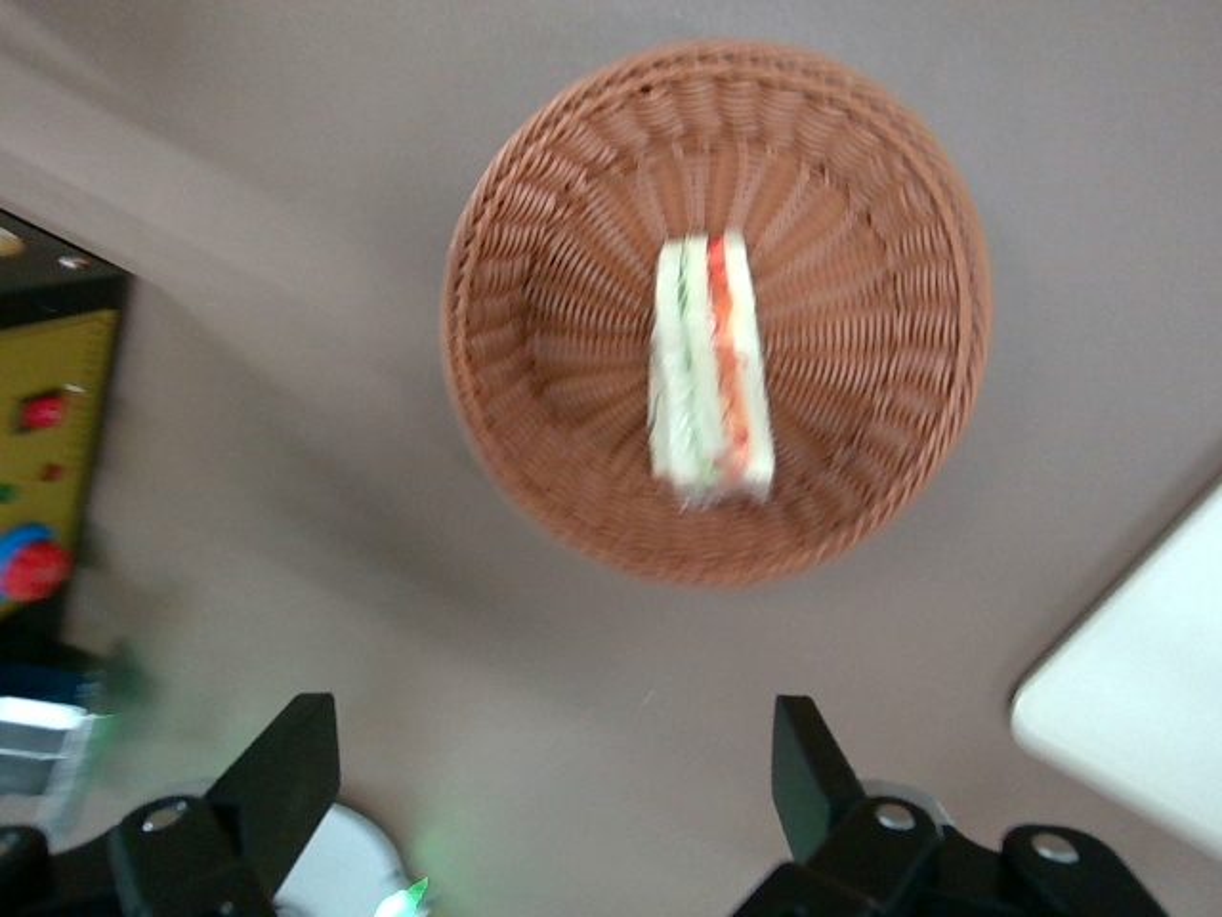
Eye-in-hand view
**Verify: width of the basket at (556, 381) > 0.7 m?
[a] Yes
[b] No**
b

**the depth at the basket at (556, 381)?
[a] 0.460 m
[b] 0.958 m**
a

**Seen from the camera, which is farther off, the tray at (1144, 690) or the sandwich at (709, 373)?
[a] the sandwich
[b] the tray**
b

